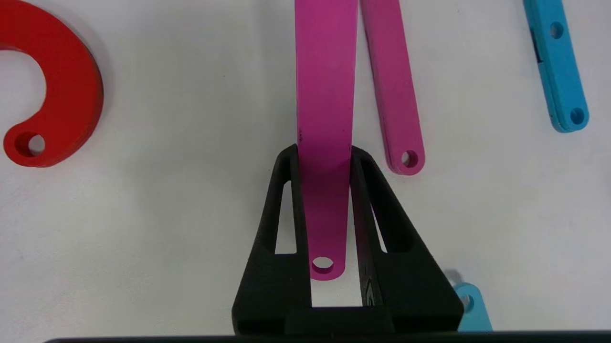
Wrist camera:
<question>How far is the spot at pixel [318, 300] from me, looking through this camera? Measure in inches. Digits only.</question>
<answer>6.0</answer>
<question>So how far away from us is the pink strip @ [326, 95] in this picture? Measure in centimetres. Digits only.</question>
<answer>10.5</answer>
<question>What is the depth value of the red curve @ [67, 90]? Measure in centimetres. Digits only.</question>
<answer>12.4</answer>
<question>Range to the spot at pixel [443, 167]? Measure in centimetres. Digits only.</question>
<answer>16.6</answer>
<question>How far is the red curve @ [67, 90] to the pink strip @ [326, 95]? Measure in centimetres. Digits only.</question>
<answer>10.6</answer>
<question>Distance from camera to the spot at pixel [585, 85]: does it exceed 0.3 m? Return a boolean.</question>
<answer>False</answer>
